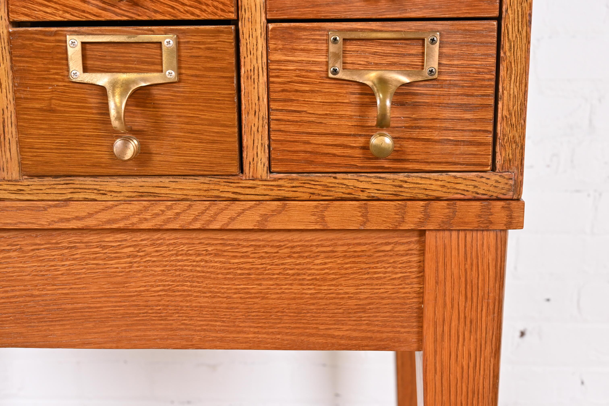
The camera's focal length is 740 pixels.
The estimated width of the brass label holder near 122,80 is 7 centimeters.
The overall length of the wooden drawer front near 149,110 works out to 14 centimeters.
